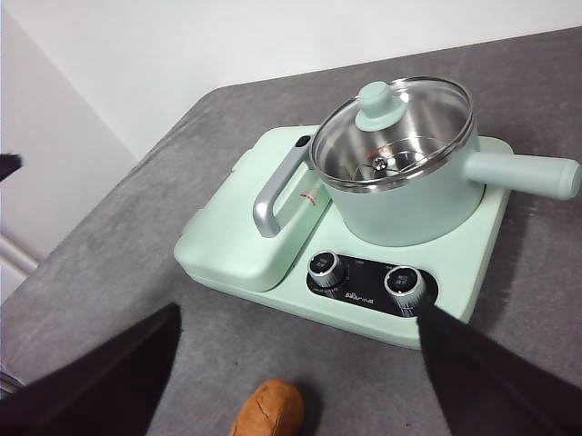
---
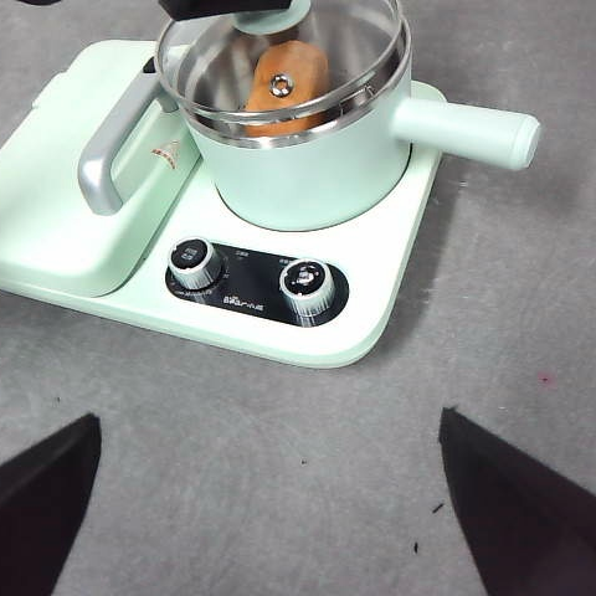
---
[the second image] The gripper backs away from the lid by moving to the right.
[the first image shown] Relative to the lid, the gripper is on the left.
